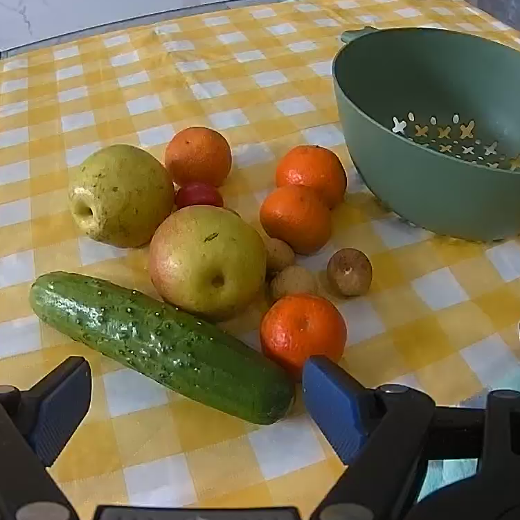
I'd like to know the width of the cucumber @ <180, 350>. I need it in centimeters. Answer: Roughly 3.5 cm.
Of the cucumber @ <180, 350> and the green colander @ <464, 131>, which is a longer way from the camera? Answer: The green colander is deeper.
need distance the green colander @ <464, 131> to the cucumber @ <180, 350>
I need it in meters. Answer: About 0.322 m apart.
